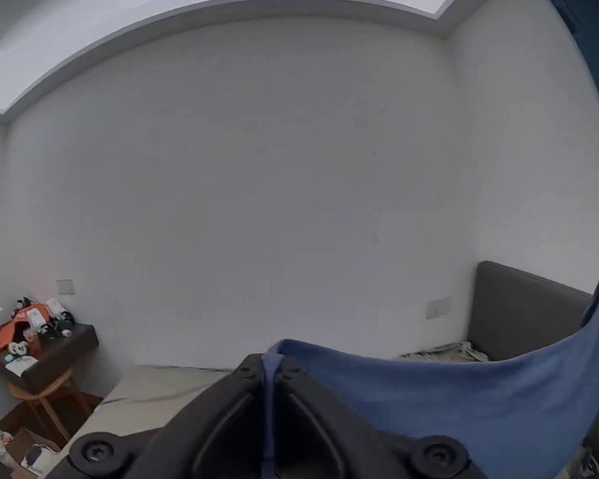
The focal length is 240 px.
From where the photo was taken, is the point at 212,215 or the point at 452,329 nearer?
the point at 212,215

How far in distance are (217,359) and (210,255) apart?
0.56 m

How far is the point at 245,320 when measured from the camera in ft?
3.55

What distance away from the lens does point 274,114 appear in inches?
38.62

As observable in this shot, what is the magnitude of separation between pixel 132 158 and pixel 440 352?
1.92m

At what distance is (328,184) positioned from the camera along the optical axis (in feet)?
3.41

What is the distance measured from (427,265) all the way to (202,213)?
1110 millimetres

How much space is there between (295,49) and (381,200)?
2.751 feet

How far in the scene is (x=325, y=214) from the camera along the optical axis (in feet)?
3.45

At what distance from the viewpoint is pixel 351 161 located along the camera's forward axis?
40.76 inches

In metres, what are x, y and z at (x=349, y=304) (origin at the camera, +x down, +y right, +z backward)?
(0.304, 0.242, -1.112)

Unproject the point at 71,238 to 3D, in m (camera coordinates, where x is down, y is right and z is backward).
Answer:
(-0.028, -1.277, -0.947)

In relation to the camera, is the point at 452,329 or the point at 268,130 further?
the point at 452,329

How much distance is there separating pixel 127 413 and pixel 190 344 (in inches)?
19.23

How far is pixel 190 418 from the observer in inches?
2.16

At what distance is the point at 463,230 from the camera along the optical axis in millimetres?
1124

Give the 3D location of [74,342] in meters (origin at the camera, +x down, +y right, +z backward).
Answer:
(0.556, -1.209, -0.837)

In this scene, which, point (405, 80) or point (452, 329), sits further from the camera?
point (452, 329)

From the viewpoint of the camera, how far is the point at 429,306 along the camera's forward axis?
1156 mm

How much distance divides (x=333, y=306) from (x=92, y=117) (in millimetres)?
1639

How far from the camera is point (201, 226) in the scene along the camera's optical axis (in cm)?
101.3
